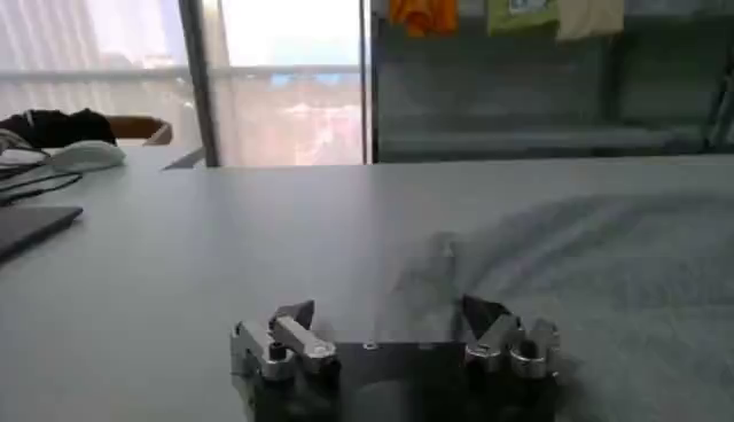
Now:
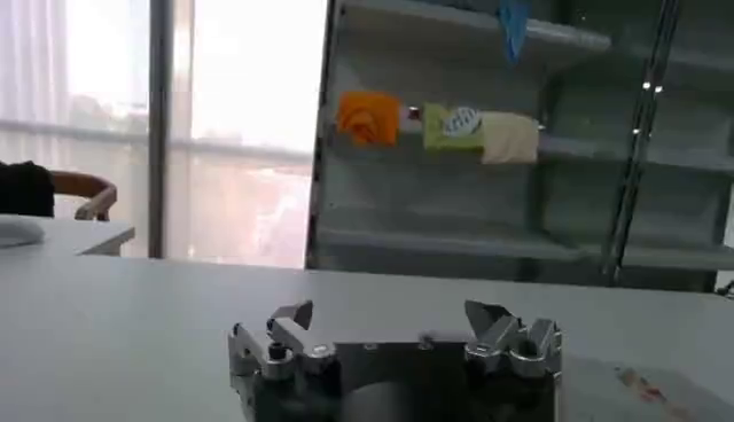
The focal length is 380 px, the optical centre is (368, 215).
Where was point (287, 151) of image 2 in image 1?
[332, 68]
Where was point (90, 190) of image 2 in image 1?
[147, 132]
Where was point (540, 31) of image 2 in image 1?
out of view
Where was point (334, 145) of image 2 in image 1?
[385, 44]
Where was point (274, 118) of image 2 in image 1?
[313, 29]
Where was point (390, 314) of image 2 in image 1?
[498, 193]
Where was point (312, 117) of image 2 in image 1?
[353, 22]
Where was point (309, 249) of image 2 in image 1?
[373, 158]
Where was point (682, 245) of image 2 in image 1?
out of view
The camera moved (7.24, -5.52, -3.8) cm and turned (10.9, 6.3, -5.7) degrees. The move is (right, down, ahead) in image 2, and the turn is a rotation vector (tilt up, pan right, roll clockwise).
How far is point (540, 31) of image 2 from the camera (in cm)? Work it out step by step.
Same point in image 1: out of view, so can't triangulate
Estimated depth ≈ 118.5 cm
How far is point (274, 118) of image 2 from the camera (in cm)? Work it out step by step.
Same point in image 1: (313, 29)
Lens distortion: small
With the camera's turn undone = (313, 29) rotated by (-10.9, -6.3, 5.7) degrees = (289, 103)
Disparity in x = 289 − 274 = 15 px
Pixels from centre = 289 − 368 = -79 px
Depth = (focal length × move right − pixels from centre × move ahead) / disparity = (380 × 7.24 − (-79) × (-3.8)) / 15 = (2751.2 − 300.2) / 15 = 2451 / 15 = 163.4 cm
